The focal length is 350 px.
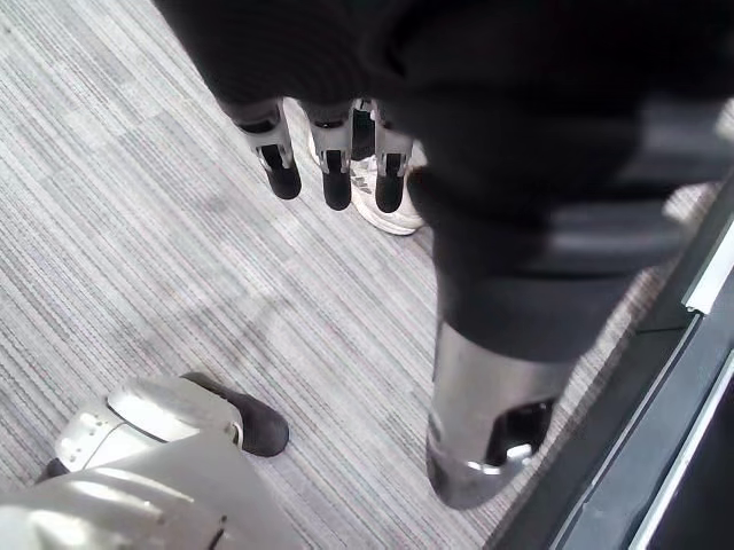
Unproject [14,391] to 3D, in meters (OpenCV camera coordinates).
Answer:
(-0.505, 0.149, 0.479)

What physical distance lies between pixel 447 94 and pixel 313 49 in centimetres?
2.8

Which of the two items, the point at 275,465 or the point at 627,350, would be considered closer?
the point at 275,465

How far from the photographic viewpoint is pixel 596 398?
679 millimetres

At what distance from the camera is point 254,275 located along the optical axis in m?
0.591

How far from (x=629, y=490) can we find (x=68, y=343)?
33.71 inches

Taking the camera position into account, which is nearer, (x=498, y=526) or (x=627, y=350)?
(x=498, y=526)

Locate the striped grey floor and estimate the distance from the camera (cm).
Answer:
(139, 229), 56.8 cm

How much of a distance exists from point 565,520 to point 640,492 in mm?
130

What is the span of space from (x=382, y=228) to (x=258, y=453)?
1.410 ft

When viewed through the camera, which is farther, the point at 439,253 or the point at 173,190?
the point at 173,190

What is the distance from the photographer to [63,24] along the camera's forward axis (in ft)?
2.034

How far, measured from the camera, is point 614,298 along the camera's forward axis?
0.073 m

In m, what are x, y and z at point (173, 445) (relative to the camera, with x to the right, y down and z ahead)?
(-0.124, 0.097, 0.212)

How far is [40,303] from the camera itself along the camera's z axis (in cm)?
51.3

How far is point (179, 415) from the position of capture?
24.8 cm

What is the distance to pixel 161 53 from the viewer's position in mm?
650

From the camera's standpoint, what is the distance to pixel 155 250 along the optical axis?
1.857ft
